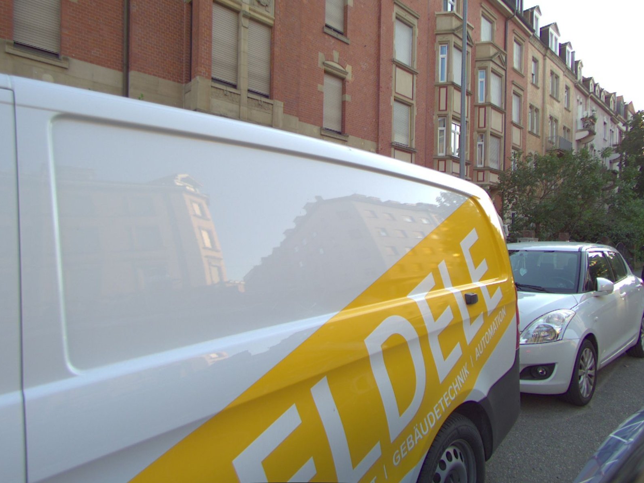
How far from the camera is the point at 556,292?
4.12 metres

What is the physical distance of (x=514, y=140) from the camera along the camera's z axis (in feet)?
87.2

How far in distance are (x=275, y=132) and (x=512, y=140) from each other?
28.3 metres

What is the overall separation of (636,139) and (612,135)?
24.0 feet

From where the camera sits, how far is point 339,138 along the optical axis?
1604 millimetres

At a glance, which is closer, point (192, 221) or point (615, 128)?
point (192, 221)

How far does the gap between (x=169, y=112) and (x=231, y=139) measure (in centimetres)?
22

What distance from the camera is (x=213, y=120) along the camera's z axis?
1.36 metres

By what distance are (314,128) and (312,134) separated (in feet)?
0.18

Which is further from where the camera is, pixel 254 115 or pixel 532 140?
pixel 532 140

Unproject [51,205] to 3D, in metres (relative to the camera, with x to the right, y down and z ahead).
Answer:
(-0.73, -0.09, 1.03)

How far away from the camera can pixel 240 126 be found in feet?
4.87

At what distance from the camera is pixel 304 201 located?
1397 mm

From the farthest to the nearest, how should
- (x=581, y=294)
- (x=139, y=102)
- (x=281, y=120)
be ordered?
(x=581, y=294) → (x=281, y=120) → (x=139, y=102)

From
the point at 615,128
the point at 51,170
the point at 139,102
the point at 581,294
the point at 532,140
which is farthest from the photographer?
the point at 615,128

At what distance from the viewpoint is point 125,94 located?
107 centimetres

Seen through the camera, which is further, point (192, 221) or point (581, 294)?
point (581, 294)

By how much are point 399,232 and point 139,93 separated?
113 cm

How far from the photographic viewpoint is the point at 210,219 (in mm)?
1125

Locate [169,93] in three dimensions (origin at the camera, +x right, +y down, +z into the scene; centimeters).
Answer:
(-42, -39, 106)

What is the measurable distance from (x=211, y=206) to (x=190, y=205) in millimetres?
72

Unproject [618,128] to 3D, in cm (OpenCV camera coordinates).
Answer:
(3360, -1243, 4713)

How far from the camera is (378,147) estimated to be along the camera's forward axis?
1.76 metres
